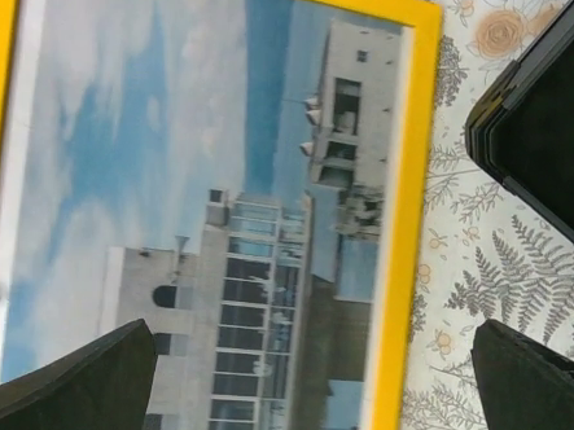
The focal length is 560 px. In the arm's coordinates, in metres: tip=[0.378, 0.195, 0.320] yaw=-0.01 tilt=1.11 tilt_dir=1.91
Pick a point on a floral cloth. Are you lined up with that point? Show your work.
Floral cloth: at (502, 271)
Where the gripper would land if it went straight down: (562, 331)
Offset right in the image ≈ -0.041 m
Offset up in the image ≈ 0.047 m
Image right, in the arm's axes = (cos(yaw), sin(yaw)) = (cos(-0.01), sin(-0.01)) = (1.000, -0.010)
Image up, in the arm's axes = (-sin(yaw), cos(yaw)) = (0.010, 1.000)
Move = offset right · image right + offset up · image up = -0.041 · (1.000, -0.010) + 0.047 · (0.010, 1.000) = (-0.041, 0.047) m
Goal = tip + move = (0.378, 0.195) + (-0.041, 0.047) = (0.337, 0.242) m
Length of the move = √((-0.041)² + 0.047²) = 0.062 m
Lined up (within 0.02 m)? 0.062 ≥ 0.02, so no
